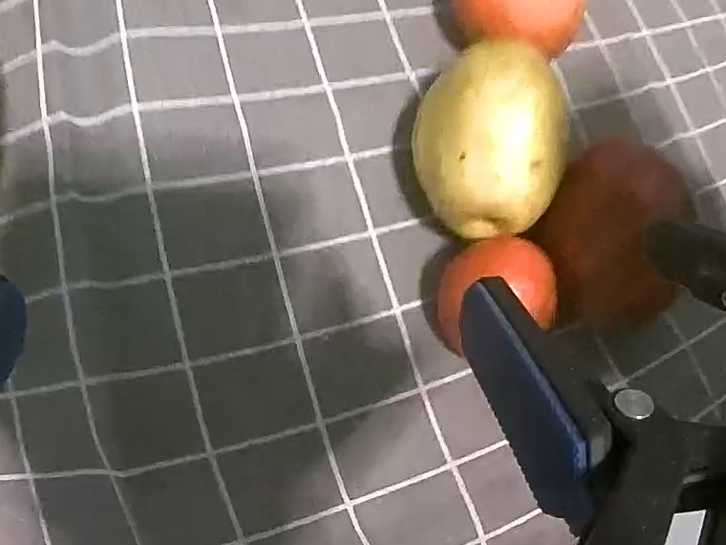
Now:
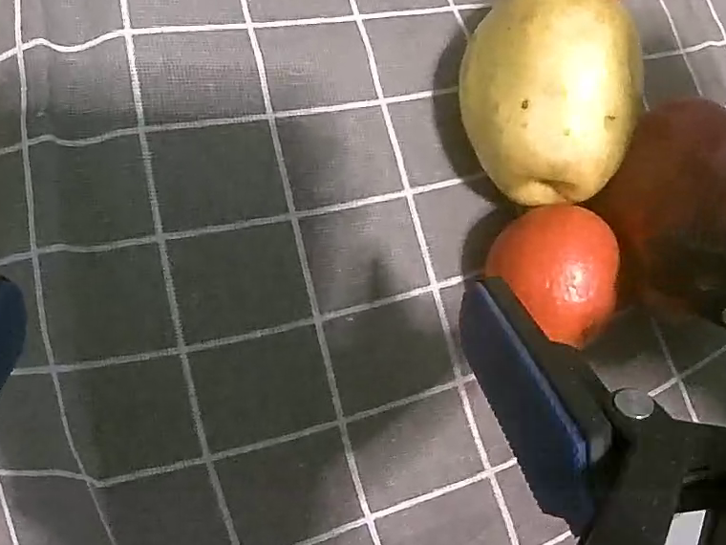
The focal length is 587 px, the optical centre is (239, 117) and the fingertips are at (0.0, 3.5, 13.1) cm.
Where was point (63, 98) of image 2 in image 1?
[83, 163]
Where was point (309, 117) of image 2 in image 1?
[288, 173]
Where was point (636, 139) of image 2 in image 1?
[566, 179]
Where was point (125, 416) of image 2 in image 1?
[141, 419]
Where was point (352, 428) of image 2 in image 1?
[331, 429]
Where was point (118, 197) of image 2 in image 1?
[132, 243]
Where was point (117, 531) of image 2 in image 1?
[136, 516]
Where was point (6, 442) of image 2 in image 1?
[39, 448]
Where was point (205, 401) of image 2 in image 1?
[207, 406]
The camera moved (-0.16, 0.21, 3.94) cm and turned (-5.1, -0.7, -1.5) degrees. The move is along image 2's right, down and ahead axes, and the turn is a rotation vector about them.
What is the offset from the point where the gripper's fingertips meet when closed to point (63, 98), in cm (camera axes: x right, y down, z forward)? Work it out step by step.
Same point in image 1: (83, 163)
Lens distortion: small
Corrected for the turn = (83, 163) rotated by (5.1, 0.7, 1.5) degrees = (91, 107)
Disparity in x = 91 - 63 = 28 px
Pixels from centre = 91 - 239 = -148 px
Depth = (focal length × move right - pixels from centre × move ahead) / disparity = (587 × (-0.16) - (-148) × 3.94) / 28 = (-93.92 - (-583.12)) / 28 = 489.2 / 28 = 17.5 cm
Right of the camera ≈ -5.4 cm
Down from the camera ≈ -0.6 cm
From the fingertips = (right, down, depth) - fingertips = (-5.4, -0.6, 17.5) - (0.0, 3.5, 13.1) = (-5.4, -4.1, 4.4) cm
Between the fingers? no
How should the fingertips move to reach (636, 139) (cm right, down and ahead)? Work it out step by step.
Same point in image 1: (566, 179)
Lens distortion: too large to triangulate
Depth by eye ≈ 15.4 cm
Right of the camera ≈ 12.5 cm
Down from the camera ≈ 0.7 cm
From the fingertips = (right, down, depth) - fingertips = (12.5, 0.7, 15.4) - (0.0, 3.5, 13.1) = (12.5, -2.8, 2.3) cm
Between the fingers? no
